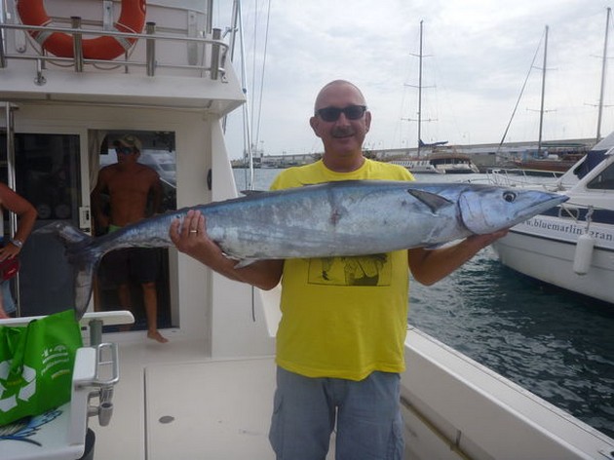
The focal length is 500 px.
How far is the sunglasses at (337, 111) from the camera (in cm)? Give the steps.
Opposite edges: (315, 114), (367, 110)
Physical size ≈ 16.0 cm
Size in the image = √((367 - 315)² + (114 - 110)²) = 52 px
Distance from the camera = focal length · physical size / size in the image = 500 · 16.0 / 52 = 153.8 cm
